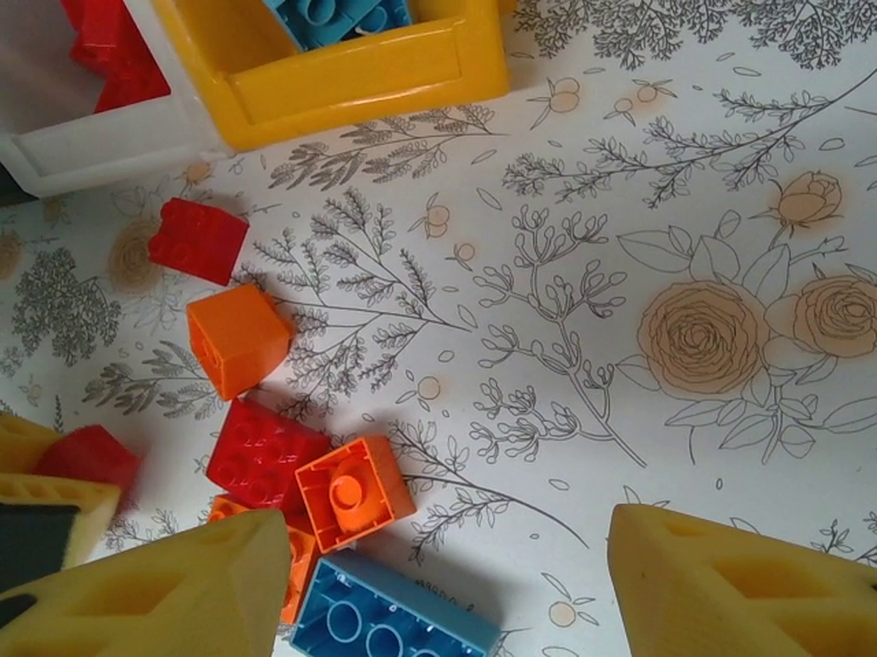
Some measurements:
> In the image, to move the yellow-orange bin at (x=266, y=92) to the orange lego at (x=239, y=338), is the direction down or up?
down
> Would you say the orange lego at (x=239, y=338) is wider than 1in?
yes
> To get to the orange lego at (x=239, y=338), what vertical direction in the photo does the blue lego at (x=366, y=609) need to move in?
up
